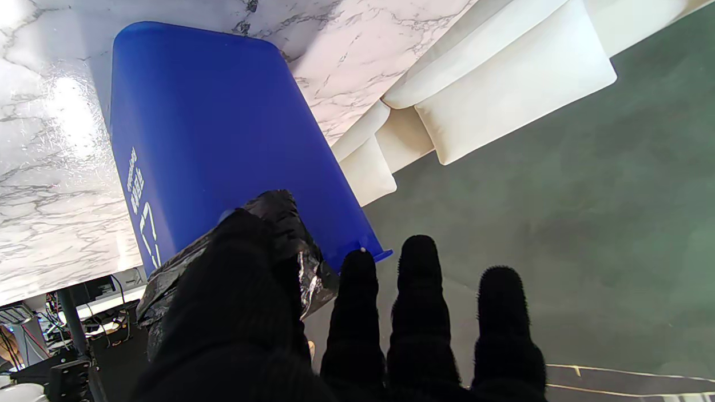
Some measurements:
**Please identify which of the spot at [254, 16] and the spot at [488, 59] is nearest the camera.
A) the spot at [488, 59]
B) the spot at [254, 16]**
B

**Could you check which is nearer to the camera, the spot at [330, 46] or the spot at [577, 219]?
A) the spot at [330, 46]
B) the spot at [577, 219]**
A

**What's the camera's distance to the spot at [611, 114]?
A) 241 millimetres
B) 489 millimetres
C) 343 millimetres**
B

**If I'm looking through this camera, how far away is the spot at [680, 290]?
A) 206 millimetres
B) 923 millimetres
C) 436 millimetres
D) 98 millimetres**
C

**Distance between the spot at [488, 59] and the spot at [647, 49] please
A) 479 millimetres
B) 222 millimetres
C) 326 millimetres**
B

